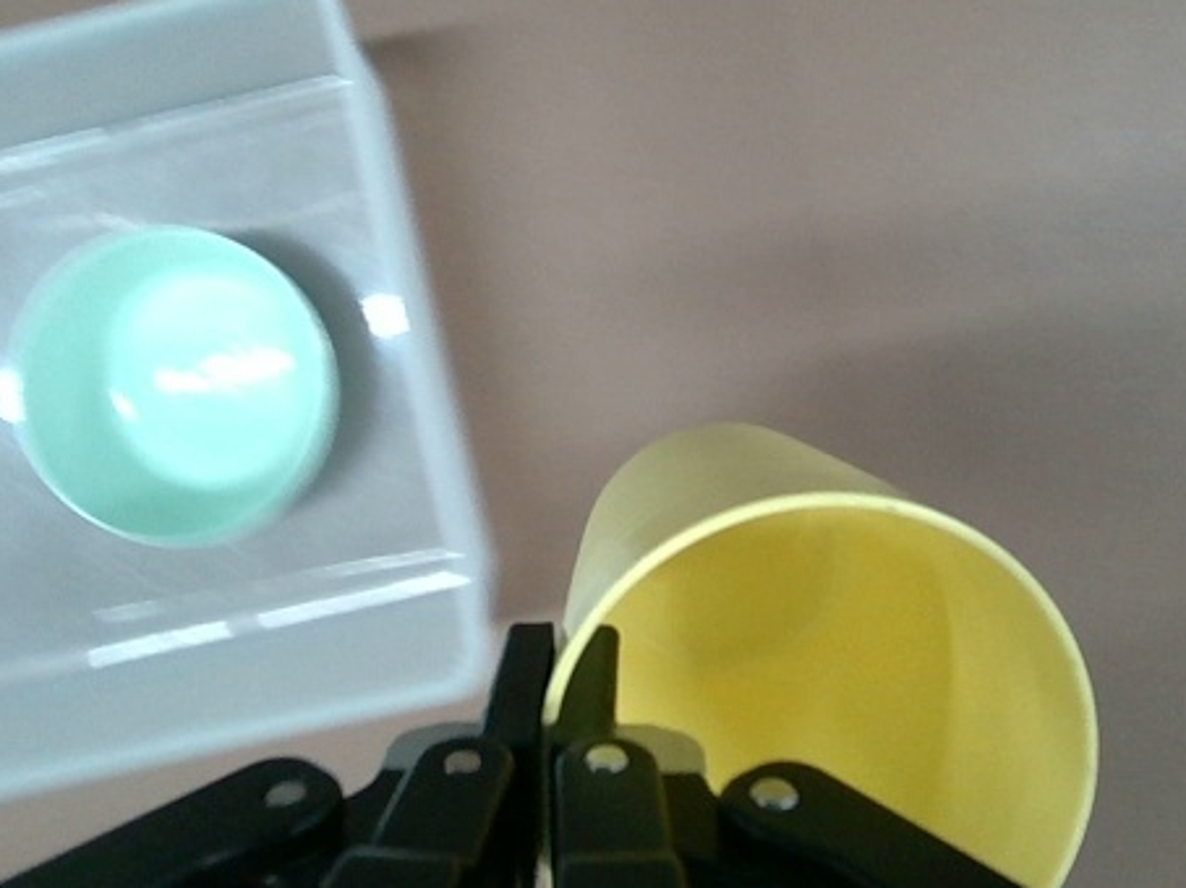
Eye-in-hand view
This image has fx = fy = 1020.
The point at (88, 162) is 0.0 cm above the table.
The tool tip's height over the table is 26.2 cm.
